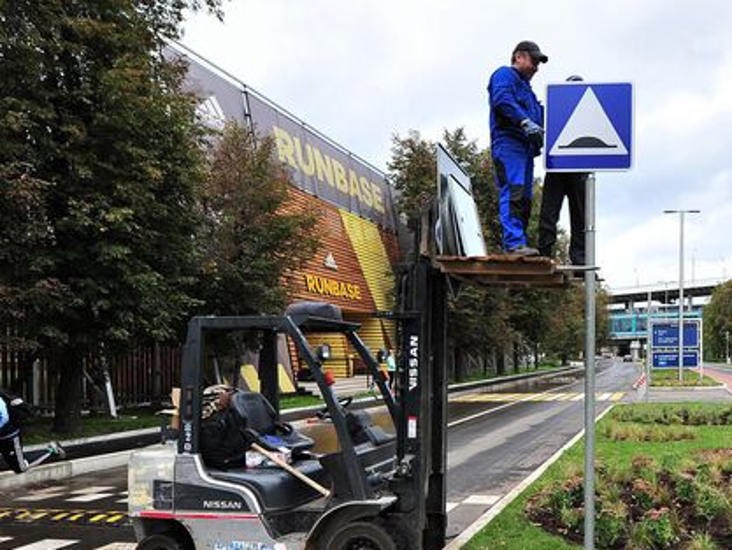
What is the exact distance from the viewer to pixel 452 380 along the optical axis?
46.6 meters

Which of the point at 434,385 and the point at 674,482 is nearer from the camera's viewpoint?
the point at 434,385

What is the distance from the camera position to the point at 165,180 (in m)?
16.8

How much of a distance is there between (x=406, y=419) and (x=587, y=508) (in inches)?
61.7

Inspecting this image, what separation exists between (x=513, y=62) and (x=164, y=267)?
499 inches

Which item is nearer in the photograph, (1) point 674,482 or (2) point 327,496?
(2) point 327,496

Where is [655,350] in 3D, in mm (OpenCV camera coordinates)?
(9451, 2467, 24725)

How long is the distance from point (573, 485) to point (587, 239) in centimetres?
317

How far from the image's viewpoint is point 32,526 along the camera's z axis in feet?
28.9

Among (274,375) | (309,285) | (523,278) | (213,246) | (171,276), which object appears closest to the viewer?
(523,278)

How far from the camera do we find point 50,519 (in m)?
9.17

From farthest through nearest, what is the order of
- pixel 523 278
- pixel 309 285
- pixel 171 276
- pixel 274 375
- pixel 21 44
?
pixel 309 285
pixel 171 276
pixel 21 44
pixel 274 375
pixel 523 278

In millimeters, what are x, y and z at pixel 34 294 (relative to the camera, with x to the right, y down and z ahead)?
(-5989, 353, 13824)

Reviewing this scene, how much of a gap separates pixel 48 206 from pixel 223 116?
604 inches

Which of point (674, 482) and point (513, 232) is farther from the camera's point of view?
point (674, 482)

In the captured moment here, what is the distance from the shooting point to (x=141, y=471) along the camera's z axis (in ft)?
20.5

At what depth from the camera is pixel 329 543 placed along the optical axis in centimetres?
584

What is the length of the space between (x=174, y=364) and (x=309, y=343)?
21.5 metres

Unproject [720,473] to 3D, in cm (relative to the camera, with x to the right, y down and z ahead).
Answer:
(402, 225, 855)

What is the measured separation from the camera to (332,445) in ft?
22.4

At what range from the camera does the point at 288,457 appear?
251 inches

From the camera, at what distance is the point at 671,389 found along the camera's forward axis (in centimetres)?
3359

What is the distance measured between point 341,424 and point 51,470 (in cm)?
852
